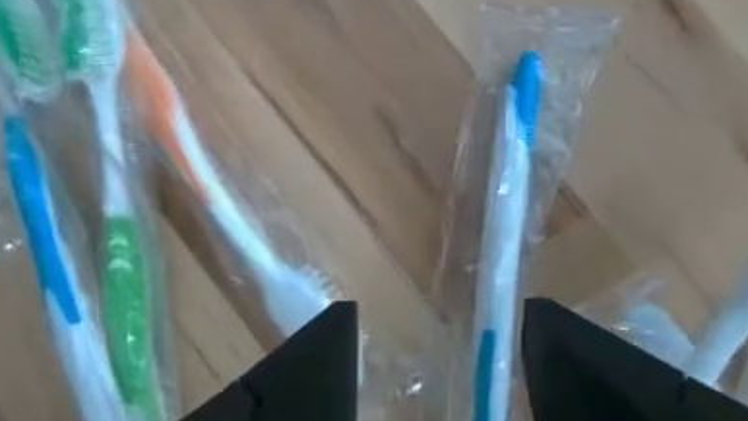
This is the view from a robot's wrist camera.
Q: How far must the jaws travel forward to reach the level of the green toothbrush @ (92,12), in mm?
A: 59mm or so.
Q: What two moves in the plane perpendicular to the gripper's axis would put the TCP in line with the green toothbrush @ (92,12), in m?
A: Go 0.081m to the left and 0.048m up.
